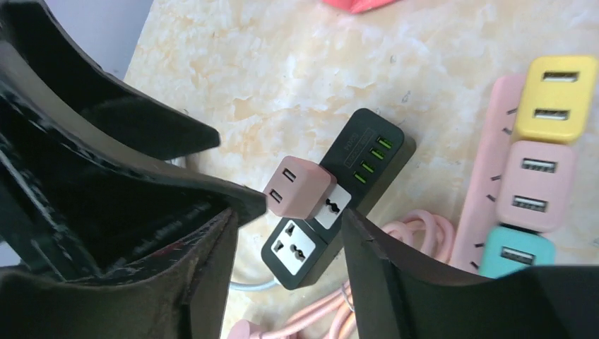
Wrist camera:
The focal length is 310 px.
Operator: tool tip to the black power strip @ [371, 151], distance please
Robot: Approx. 4.2 inches
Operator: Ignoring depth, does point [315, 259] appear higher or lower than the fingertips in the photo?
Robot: Lower
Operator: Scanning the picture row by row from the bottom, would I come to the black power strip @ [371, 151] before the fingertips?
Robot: No
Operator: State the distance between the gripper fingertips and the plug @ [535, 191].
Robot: Approx. 4.4 inches
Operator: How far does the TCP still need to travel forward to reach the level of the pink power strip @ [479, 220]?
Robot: Approx. 0.6 inches
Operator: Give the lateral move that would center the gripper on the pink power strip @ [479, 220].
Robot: 4.5 inches right
